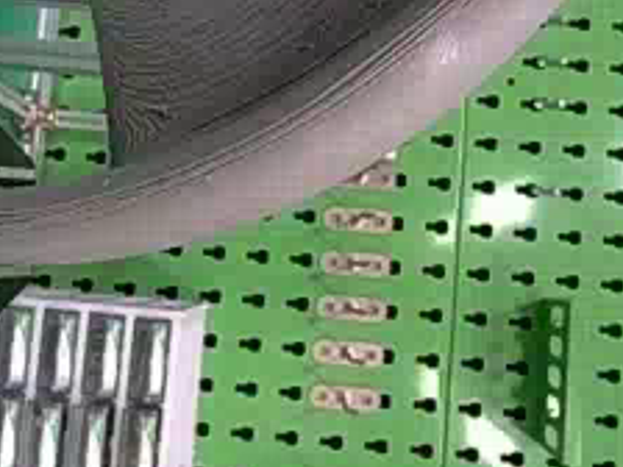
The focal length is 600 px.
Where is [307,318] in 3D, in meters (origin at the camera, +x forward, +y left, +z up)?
(0.666, 0.006, -0.093)

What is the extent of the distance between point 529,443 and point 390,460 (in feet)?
0.495

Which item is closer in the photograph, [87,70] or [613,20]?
[87,70]

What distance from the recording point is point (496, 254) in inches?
26.69

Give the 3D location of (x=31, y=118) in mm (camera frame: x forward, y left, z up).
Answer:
(622, 300, 124)

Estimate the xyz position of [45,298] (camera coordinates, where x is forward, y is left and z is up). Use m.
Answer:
(0.522, 0.238, -0.058)

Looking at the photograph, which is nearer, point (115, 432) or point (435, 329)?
point (115, 432)

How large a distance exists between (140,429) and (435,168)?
0.412m

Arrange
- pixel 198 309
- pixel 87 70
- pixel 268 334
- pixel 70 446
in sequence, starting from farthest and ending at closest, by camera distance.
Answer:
pixel 268 334 → pixel 198 309 → pixel 70 446 → pixel 87 70

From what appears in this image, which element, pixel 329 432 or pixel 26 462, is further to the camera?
pixel 329 432

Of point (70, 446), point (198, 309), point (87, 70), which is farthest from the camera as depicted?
point (198, 309)

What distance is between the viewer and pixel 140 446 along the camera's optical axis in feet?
1.643

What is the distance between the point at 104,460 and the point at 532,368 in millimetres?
448

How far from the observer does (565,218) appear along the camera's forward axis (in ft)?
2.241

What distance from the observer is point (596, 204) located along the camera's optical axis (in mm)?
685

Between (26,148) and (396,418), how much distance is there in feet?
1.655

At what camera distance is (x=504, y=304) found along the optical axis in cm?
67.5

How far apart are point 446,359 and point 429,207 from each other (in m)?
0.169

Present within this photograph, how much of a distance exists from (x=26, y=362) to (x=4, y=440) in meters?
0.069

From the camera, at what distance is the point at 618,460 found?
0.665 metres

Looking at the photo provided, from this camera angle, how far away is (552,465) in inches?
26.10

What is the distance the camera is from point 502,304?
2.214ft

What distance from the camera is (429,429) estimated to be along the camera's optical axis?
662 mm
